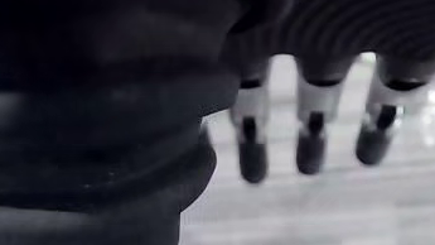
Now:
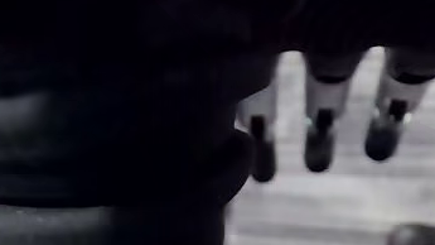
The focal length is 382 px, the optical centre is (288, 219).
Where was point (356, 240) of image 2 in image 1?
out of view
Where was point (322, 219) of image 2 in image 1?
out of view
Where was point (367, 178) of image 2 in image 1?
out of view
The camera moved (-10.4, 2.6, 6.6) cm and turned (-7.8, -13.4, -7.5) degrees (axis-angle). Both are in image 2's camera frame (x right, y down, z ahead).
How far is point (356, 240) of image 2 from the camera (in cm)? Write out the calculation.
Match in image 1: out of view, so can't triangulate
Estimated depth ≈ 56.4 cm
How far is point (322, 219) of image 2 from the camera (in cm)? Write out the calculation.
Match in image 1: out of view, so can't triangulate
Estimated depth ≈ 58.4 cm
